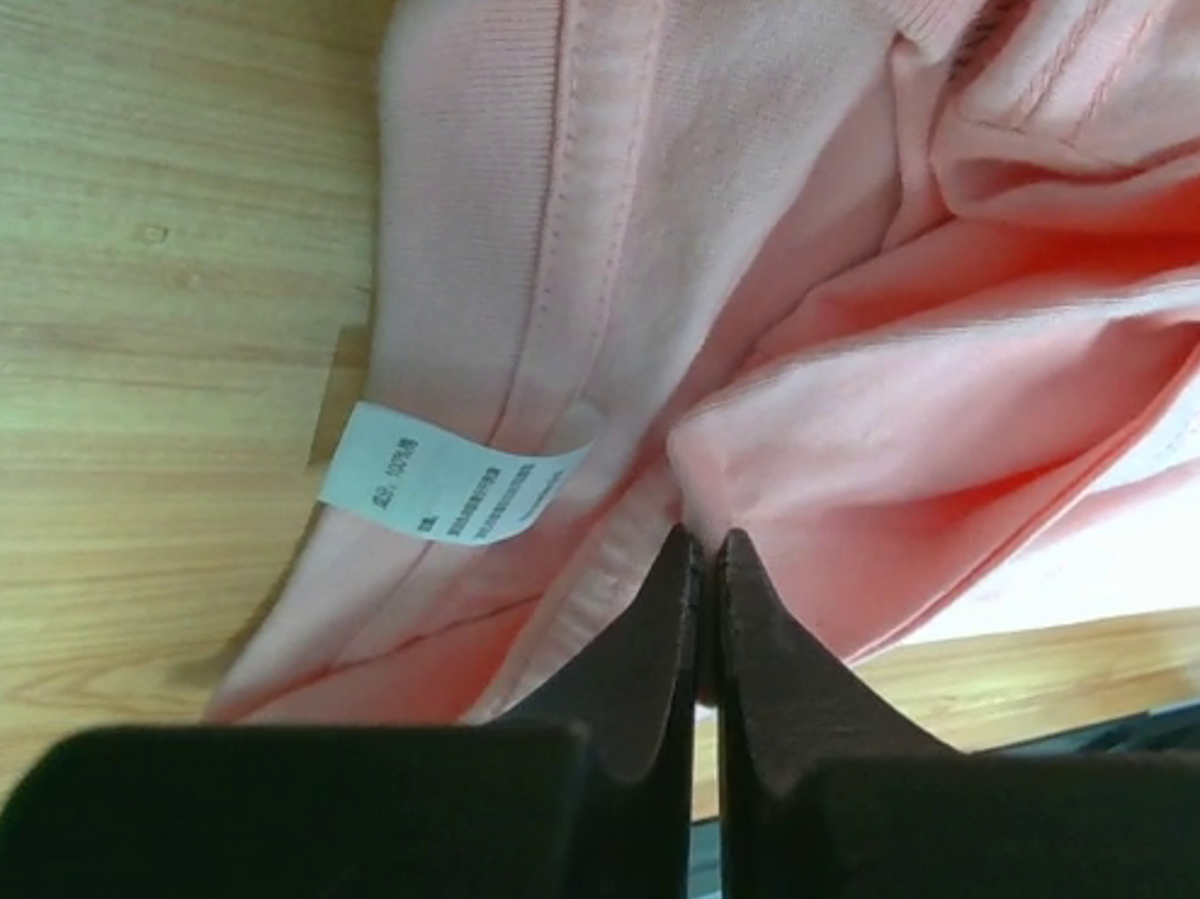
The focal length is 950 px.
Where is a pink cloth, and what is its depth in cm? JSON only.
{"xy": [992, 389], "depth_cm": 15.3}
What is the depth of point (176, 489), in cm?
12.6
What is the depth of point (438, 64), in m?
0.09
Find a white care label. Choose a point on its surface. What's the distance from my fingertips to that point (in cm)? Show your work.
Where the fingertips would meet: pixel (708, 550), depth ≈ 14.9 cm
White care label: pixel (445, 482), depth ≈ 12.8 cm
Forward = object depth - fingertip depth = 12.8 - 14.9 = -2.1 cm
Right of the fingertips ≈ -3.5 cm
Down from the fingertips ≈ -1.2 cm
Total distance = √(forward² + right² + down²) = √((-2.1)² + (-3.5)² + (-1.2)²) = 4.3 cm
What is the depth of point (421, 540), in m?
0.15
